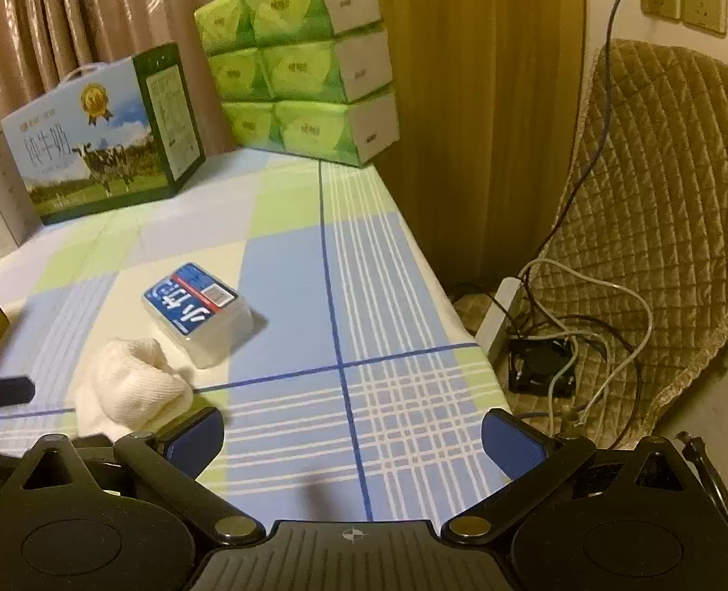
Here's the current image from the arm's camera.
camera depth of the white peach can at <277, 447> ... not in this picture
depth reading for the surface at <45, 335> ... 30.2 centimetres
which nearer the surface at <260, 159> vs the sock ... the sock
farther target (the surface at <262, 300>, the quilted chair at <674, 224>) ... the quilted chair at <674, 224>
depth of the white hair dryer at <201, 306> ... no white hair dryer visible
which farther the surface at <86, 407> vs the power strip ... the power strip
